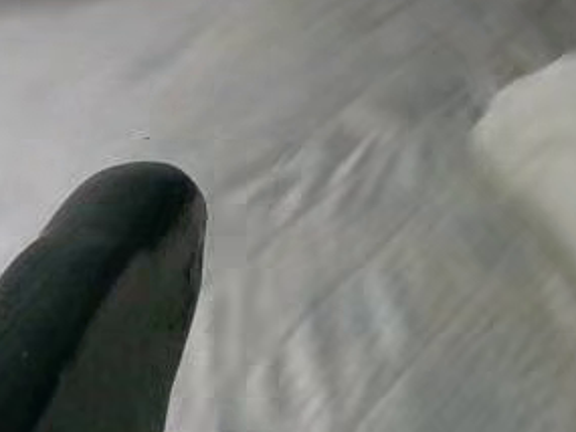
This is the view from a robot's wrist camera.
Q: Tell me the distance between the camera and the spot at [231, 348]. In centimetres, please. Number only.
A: 64.8
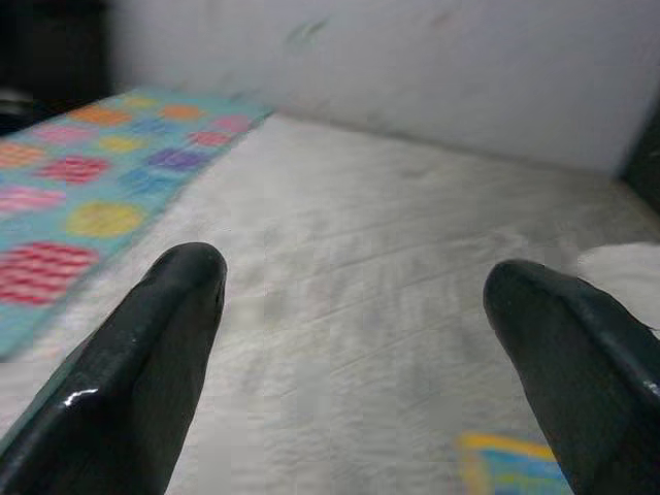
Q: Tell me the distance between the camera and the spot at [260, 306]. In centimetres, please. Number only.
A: 66.1
